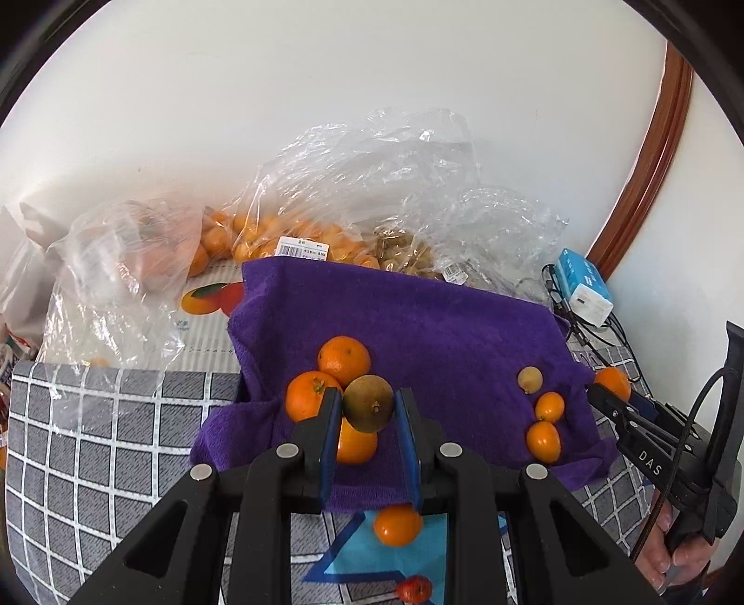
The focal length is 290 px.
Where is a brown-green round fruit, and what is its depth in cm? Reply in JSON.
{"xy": [368, 404], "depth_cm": 11.1}
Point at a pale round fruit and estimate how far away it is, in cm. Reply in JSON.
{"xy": [530, 379], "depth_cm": 24.9}
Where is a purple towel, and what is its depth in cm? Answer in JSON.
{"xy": [419, 321], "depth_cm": 29.4}
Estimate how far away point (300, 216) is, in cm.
29.8
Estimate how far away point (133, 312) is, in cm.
18.7
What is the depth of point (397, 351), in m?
0.261
